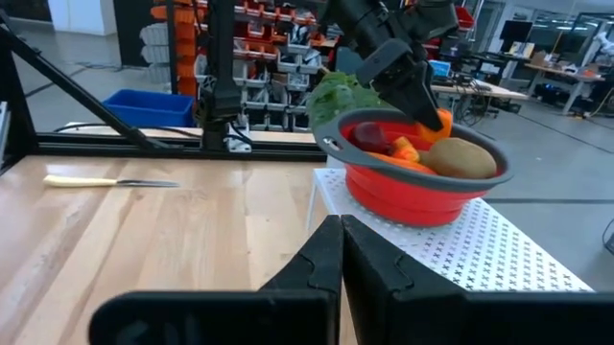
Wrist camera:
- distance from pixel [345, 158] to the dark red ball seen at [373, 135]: 0.104 m
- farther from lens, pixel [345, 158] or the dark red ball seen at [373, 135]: The dark red ball seen at [373, 135]
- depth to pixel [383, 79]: 0.341 m
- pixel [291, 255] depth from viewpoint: 0.466 m
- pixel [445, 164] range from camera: 0.325 m
